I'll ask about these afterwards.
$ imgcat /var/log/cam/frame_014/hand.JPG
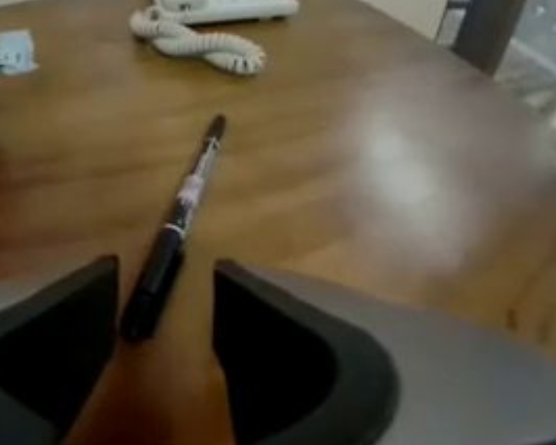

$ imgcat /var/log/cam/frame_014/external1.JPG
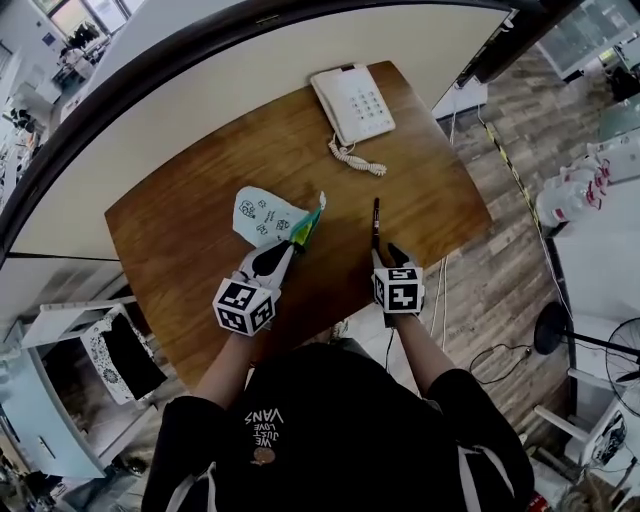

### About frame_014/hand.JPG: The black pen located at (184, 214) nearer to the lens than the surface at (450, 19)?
yes

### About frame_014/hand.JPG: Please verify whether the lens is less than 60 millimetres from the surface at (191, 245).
no

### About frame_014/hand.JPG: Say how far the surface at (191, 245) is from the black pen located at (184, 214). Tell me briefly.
approx 15 millimetres

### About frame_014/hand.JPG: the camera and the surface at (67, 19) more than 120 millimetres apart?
yes

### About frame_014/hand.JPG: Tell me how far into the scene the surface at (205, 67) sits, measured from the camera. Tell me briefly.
Maybe 241 millimetres.

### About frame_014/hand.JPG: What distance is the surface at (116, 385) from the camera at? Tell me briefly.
Its depth is about 113 millimetres.

